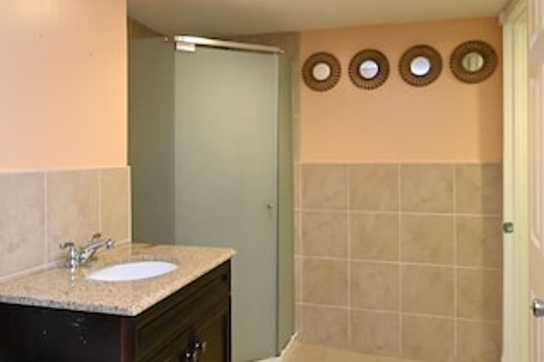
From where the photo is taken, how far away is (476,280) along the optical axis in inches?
118

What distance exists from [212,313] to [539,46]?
1.42 m

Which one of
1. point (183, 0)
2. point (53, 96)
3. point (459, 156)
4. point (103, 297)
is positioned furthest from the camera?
point (459, 156)

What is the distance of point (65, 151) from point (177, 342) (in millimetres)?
761

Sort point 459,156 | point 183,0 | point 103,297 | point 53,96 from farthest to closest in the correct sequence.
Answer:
point 459,156
point 183,0
point 53,96
point 103,297

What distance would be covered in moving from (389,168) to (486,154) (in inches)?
22.1

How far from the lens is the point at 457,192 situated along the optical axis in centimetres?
299

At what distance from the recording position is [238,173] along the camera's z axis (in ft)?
9.10

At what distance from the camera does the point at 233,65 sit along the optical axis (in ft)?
8.90

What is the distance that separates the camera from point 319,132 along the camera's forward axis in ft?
10.5

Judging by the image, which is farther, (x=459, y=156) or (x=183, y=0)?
(x=459, y=156)

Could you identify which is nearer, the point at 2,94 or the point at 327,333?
the point at 2,94

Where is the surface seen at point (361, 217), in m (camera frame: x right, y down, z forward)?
(0.57, 0.23, 3.16)

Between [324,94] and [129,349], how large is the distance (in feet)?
7.53

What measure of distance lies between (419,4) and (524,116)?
85 cm

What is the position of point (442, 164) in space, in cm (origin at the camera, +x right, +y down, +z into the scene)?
(103, -11, 301)

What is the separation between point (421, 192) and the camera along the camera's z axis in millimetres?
3055

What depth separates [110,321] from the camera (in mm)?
1257

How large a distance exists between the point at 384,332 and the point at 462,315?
0.49m

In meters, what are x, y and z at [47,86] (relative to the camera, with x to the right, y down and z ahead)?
(-0.76, -0.32, 1.55)

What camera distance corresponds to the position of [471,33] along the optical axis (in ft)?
9.58

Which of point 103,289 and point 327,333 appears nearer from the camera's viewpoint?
point 103,289

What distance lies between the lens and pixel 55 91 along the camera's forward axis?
159 cm
